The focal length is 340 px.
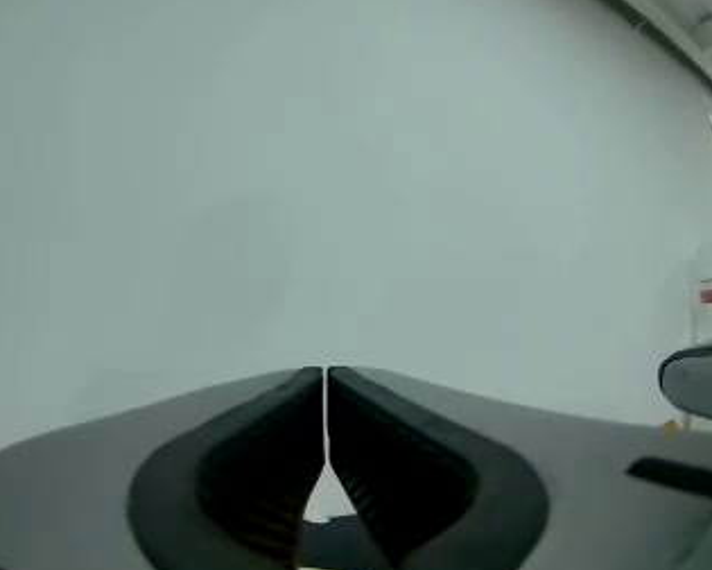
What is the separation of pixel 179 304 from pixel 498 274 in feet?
2.36

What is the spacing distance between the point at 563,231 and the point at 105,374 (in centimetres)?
117.3

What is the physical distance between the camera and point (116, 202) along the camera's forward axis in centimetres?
53.8

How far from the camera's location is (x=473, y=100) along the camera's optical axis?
84.3 cm

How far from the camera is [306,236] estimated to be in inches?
26.32

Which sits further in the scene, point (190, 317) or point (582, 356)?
point (582, 356)

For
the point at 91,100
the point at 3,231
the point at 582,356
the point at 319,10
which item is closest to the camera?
the point at 3,231

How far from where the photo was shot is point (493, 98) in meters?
0.87

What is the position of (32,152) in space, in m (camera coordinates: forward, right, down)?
(0.470, -0.641, -0.230)

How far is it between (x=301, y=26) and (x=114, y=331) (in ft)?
2.64

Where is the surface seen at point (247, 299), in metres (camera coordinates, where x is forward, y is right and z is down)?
(0.626, -0.202, 0.032)

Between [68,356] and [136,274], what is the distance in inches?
7.90

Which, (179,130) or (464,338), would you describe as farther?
(464,338)

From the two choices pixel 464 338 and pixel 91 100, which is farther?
pixel 464 338

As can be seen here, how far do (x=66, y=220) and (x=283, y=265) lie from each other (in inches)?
16.98

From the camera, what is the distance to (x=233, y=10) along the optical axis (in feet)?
2.02

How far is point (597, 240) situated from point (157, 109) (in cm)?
128.3

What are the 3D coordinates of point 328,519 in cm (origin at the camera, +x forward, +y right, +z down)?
(65.6, -4.5, 47.8)

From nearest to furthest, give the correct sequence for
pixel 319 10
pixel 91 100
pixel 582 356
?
pixel 91 100, pixel 319 10, pixel 582 356

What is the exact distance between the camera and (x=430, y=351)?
757 mm

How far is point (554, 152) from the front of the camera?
3.104 feet

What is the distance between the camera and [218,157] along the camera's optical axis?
607mm

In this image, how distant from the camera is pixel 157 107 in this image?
561 millimetres
